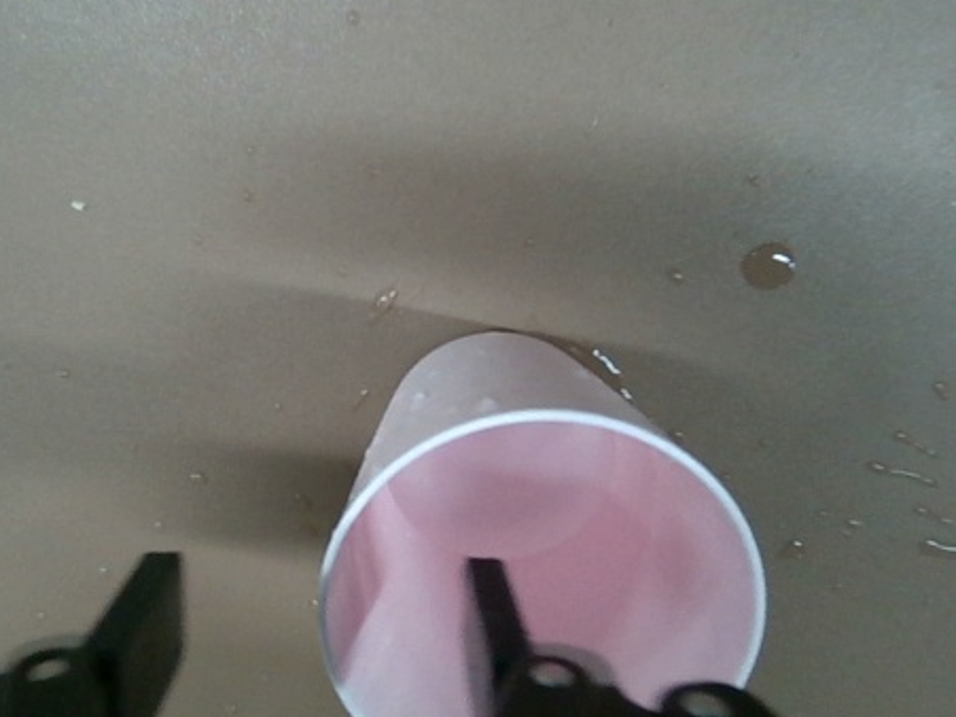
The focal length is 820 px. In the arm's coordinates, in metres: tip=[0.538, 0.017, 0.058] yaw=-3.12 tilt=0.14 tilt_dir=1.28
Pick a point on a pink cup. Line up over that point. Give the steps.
Pink cup: at (505, 455)
Spot straight below the gripper: (345, 490)
Offset right in the picture ≈ 0.043 m
Offset up in the picture ≈ 0.012 m
Picture right, in the arm's axes = (cos(yaw), sin(yaw)) = (cos(-3.12), sin(-3.12)) = (-1.000, -0.022)
Picture up, in the arm's axes = (-sin(yaw), cos(yaw)) = (0.022, -1.000)
Move = offset right · picture right + offset up · picture up = 0.043 · (-1.000, -0.022) + 0.012 · (0.022, -1.000) = (-0.043, -0.013) m
Goal = tip + move = (0.538, 0.017) + (-0.043, -0.013) = (0.495, 0.004) m
Distance to move = √((-0.043)² + (-0.013)²) = 0.045 m
Lined up before moving (within 0.02 m)? 0.045 ≥ 0.02, so no
